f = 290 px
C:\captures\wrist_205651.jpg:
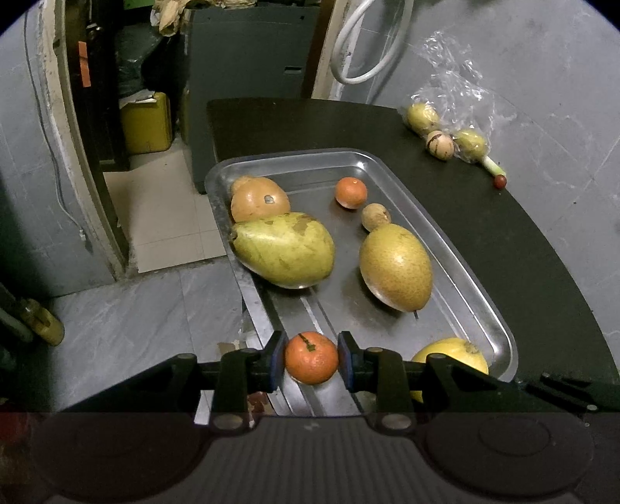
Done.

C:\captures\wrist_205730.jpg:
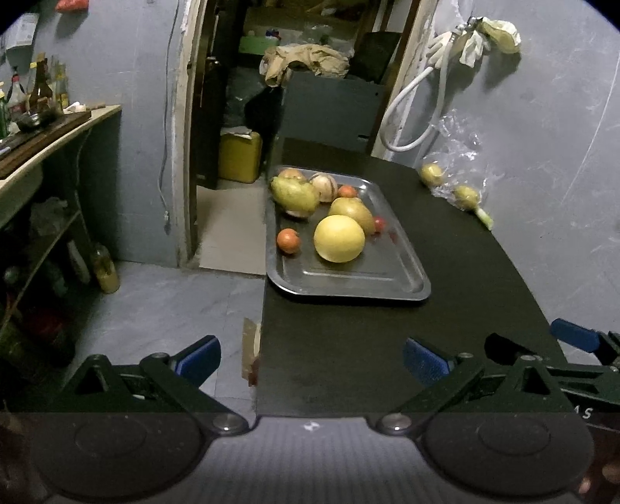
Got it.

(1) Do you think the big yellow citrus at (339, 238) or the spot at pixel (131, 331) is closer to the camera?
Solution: the big yellow citrus at (339, 238)
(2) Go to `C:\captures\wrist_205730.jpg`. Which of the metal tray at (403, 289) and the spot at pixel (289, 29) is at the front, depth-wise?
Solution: the metal tray at (403, 289)
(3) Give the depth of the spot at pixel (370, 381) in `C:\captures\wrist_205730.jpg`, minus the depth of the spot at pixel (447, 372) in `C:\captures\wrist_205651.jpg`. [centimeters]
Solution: 16.6 cm
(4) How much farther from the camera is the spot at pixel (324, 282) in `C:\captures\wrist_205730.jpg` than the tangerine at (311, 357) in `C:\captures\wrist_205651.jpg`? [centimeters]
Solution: 20.2 cm
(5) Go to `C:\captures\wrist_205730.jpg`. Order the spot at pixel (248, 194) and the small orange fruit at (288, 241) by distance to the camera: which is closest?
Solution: the small orange fruit at (288, 241)
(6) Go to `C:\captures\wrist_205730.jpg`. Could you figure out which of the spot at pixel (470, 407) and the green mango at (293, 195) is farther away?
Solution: the green mango at (293, 195)
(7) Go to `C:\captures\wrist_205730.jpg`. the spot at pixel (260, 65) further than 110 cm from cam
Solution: yes
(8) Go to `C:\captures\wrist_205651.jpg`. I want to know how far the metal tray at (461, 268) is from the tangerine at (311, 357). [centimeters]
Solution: about 19.5 cm
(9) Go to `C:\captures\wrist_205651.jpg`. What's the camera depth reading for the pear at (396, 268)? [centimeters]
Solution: about 19.0 cm
